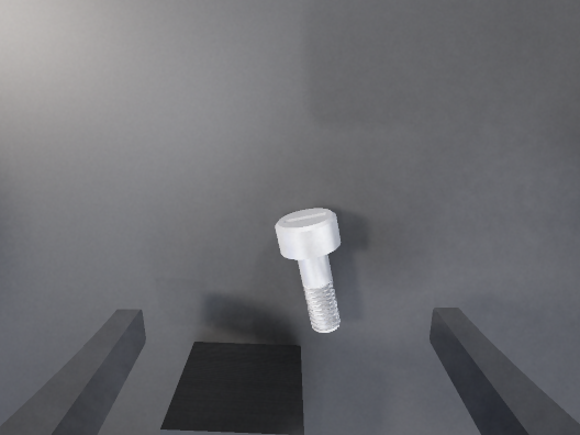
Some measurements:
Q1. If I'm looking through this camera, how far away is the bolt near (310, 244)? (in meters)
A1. 0.110 m

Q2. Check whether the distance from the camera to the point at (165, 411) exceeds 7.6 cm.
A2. yes

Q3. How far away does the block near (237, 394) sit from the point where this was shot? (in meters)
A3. 0.118 m

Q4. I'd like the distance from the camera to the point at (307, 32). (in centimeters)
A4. 11.1 cm

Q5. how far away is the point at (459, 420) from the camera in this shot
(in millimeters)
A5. 153 mm

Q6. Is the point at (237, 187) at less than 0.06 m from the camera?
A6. no

